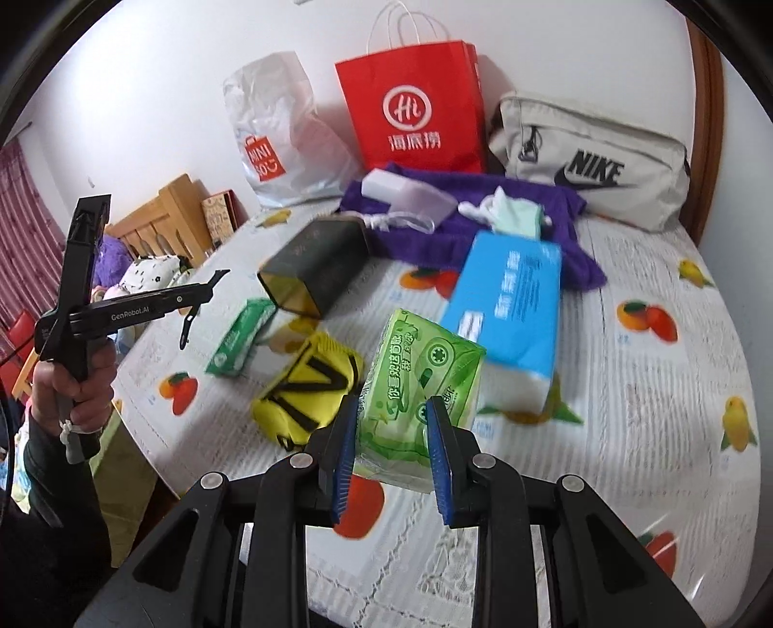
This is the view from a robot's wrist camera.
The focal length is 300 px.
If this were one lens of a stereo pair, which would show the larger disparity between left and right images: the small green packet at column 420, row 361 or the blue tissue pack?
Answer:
the small green packet
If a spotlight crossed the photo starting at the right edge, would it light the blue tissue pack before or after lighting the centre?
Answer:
before
